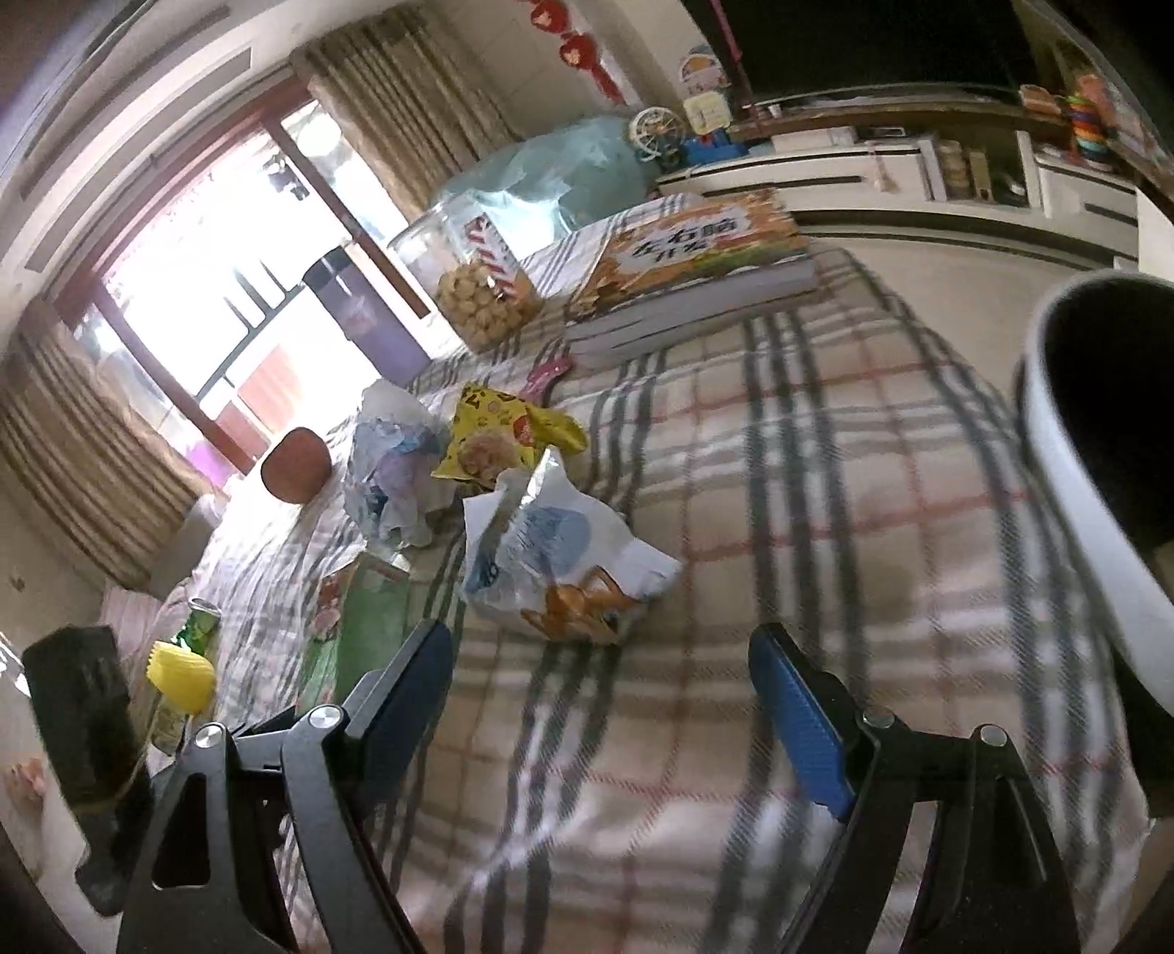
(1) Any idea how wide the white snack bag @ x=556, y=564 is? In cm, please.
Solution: 6.5 cm
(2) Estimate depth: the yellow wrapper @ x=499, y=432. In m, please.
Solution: 0.185 m
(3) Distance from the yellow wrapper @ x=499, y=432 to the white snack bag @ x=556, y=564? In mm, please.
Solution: 80 mm
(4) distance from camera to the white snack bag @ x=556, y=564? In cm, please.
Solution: 12.7 cm
